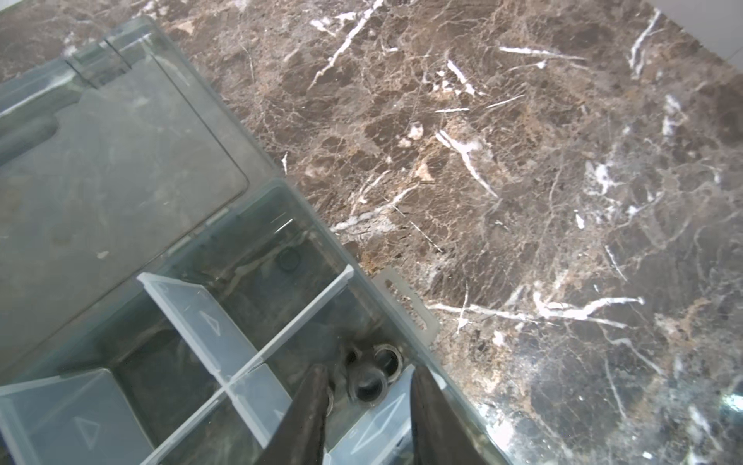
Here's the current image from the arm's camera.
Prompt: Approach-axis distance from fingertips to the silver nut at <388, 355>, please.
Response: 5.3 cm

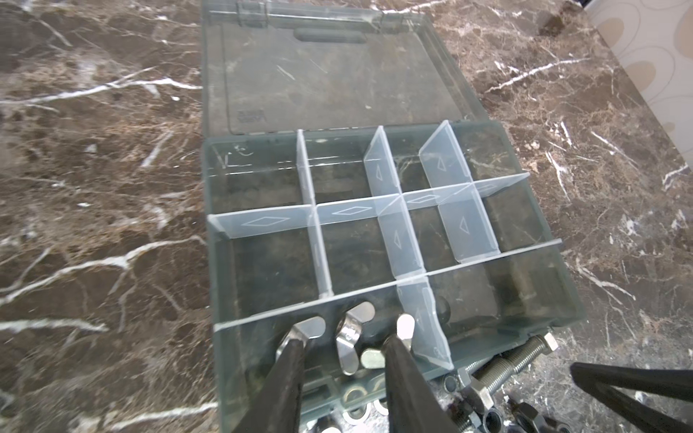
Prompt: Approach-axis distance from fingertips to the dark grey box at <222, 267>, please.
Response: 8.6 cm

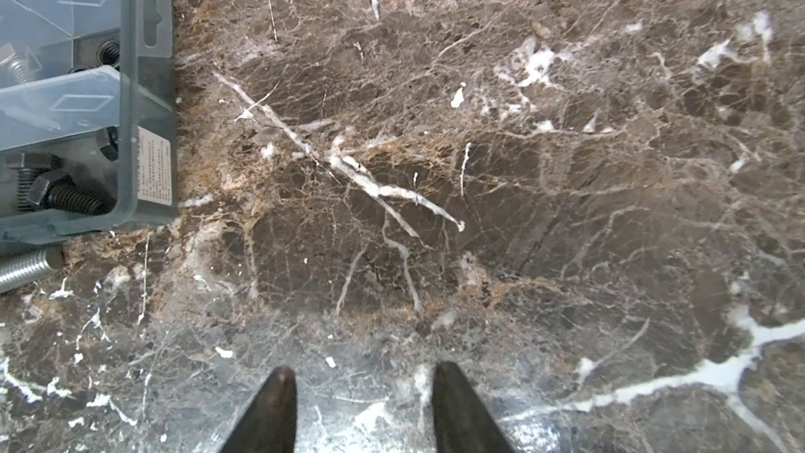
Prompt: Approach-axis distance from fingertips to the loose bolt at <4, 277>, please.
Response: 9.9 cm

